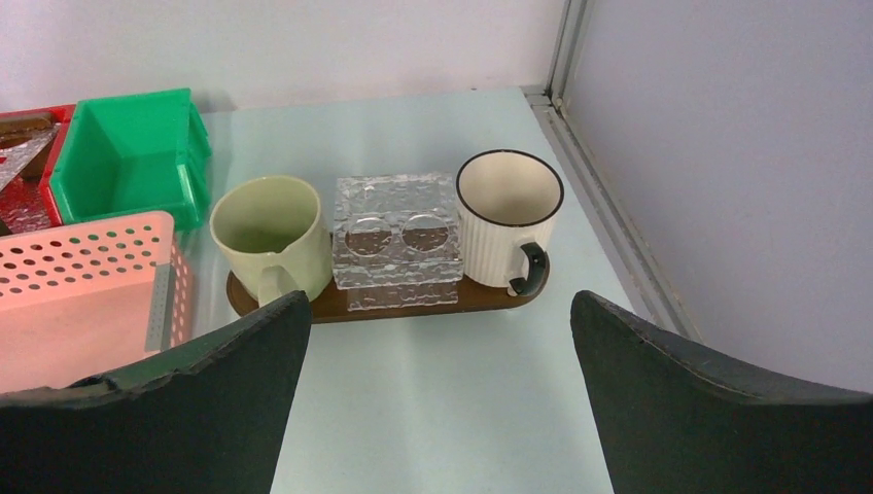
### Edge to edge, how wide is the white mug located at x=511, y=187, in inches? Tell me briefly.
Roughly 2.9 in.

### I'd like the real length of the white mug located at x=511, y=187, please. Answer in inches. Tell me briefly.
About 4.7 in, I think.

### What depth would a depth sensor at the camera report for the pink basket, in inches? Answer in a sentence.
It's 16.8 in away.

